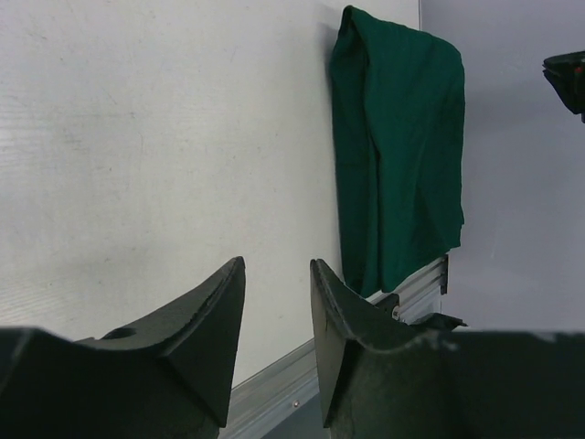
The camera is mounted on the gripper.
Question: Depth estimate for the cloth located at column 397, row 77, please. A rough figure will do.
Answer: 47 cm.

Question: How long is the cloth located at column 397, row 77, as best you can tell? A rough figure will do.
Answer: 38 cm.

